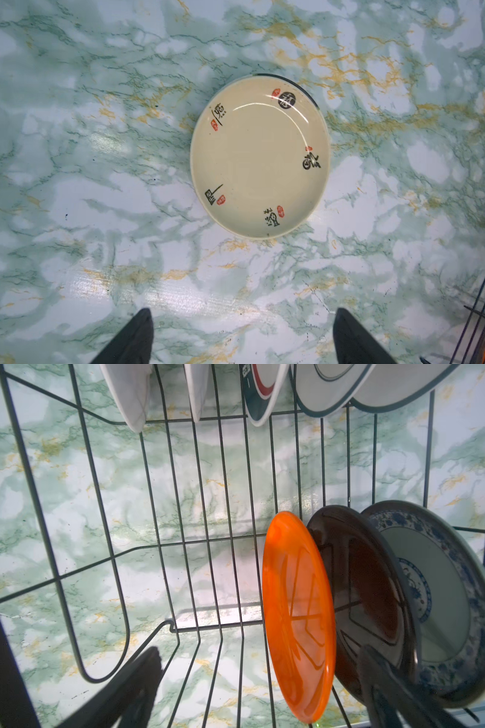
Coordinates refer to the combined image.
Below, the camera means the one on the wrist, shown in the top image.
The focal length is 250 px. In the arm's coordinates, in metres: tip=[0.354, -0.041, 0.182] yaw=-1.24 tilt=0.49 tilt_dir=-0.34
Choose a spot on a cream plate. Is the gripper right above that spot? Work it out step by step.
Cream plate: pixel (258, 155)
Spot straight below the gripper: (186, 220)
Offset right in the image ~ 0.076 m
Offset up in the image ~ 0.063 m
Image right, in the arm's axes = (cos(yaw), sin(yaw)) = (cos(-1.24), sin(-1.24)) = (0.325, -0.946)
Image up, in the arm's axes = (-sin(yaw), cos(yaw)) = (0.946, 0.325)
Move = offset right * image right + offset up * image up = 0.076 * (0.325, -0.946) + 0.063 * (0.946, 0.325) = (0.084, -0.051) m
New position = tip + move = (0.354, -0.041) + (0.084, -0.051) = (0.438, -0.092) m
Distance to move = sqrt(0.084**2 + (-0.051)**2) = 0.098 m
Lined up (within 0.02 m)? 0.098 >= 0.02, so no
